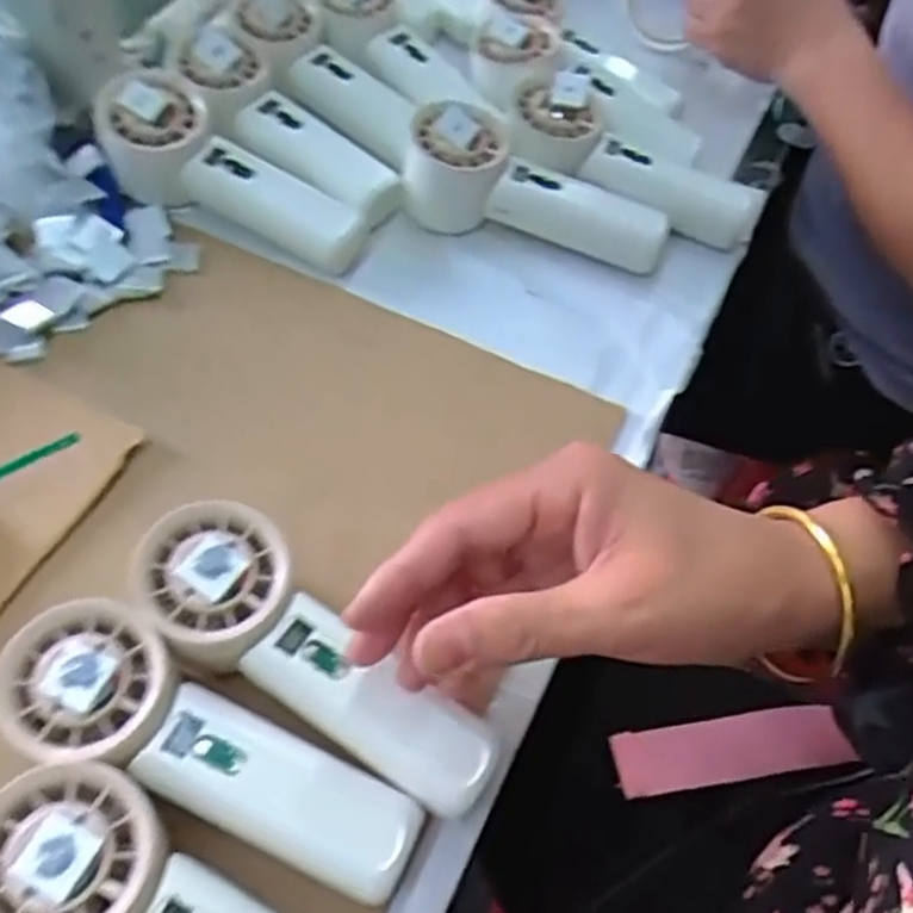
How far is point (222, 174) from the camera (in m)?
0.464
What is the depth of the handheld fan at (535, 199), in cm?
50.3
